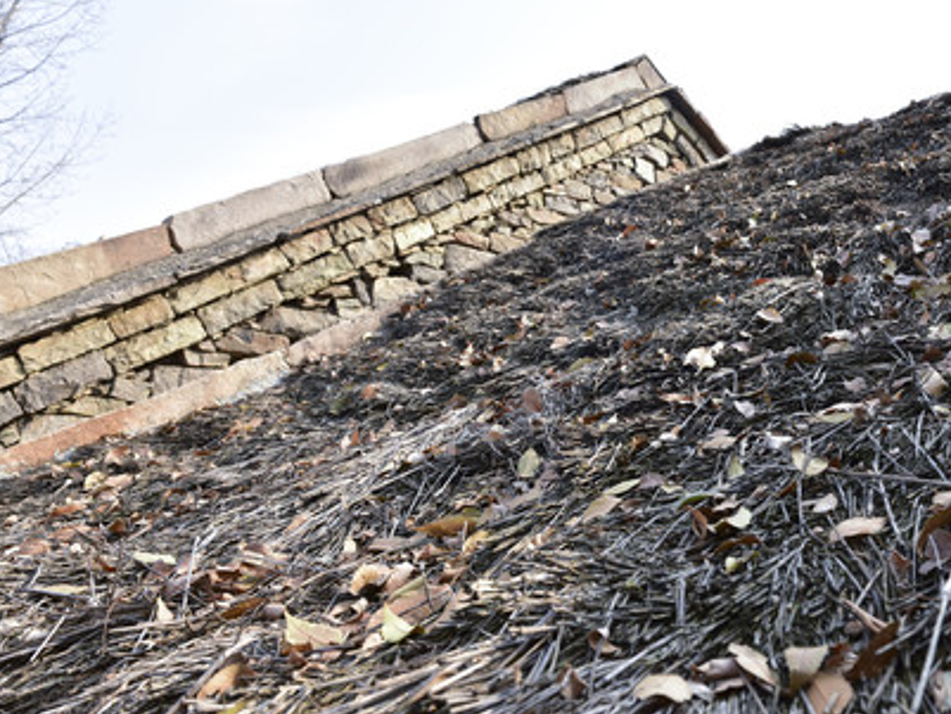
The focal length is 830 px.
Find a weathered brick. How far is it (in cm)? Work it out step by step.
Pixel: (60, 380)
Edge pixels: (20, 399), (105, 361)
Size in pixels = √((105 − 20)² + (399 − 361)²) = 93 px
Real size ≈ 21.0 cm
Depth = focal length × real size / size in pixels = 830 × 21.0 / 93 = 187.4 cm
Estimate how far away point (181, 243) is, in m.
2.26
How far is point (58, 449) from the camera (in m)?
1.82
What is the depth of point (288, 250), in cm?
221.4
